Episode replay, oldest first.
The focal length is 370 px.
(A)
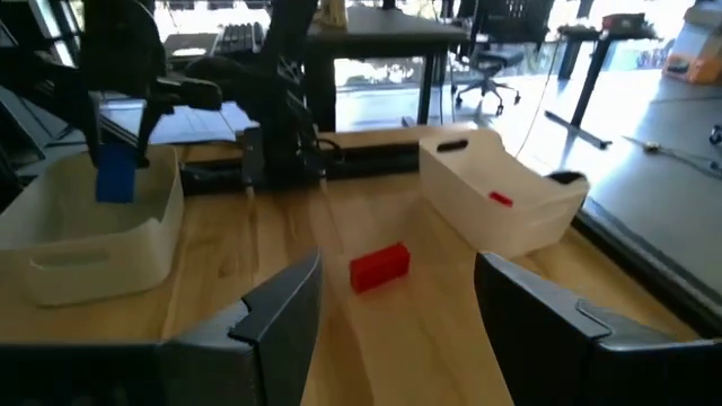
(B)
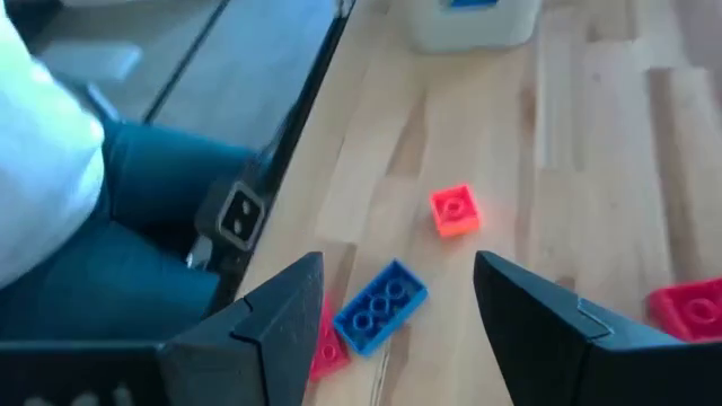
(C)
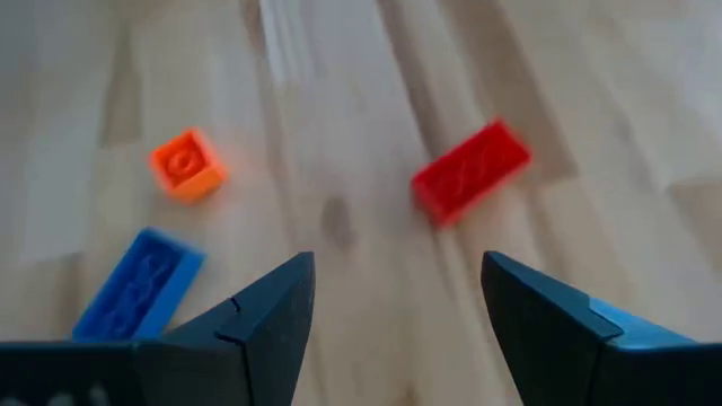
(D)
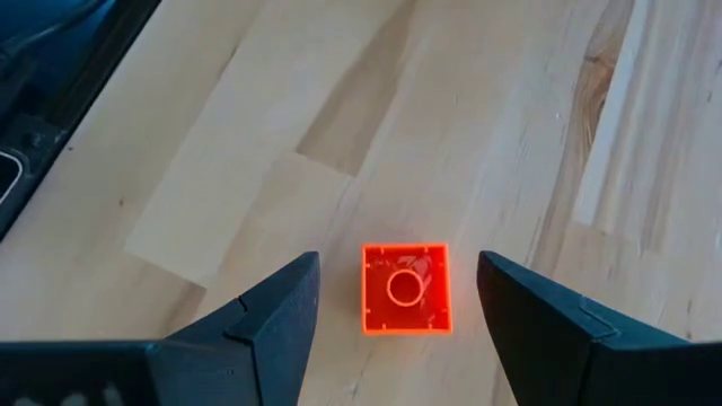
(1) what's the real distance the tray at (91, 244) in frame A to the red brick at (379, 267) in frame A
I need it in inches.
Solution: Approximately 11 inches.
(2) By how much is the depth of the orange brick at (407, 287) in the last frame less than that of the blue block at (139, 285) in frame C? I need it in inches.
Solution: 2 inches.
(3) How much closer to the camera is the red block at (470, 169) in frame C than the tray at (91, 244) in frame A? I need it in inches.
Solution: 5 inches.
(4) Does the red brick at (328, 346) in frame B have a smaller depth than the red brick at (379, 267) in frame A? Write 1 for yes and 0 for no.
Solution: 1
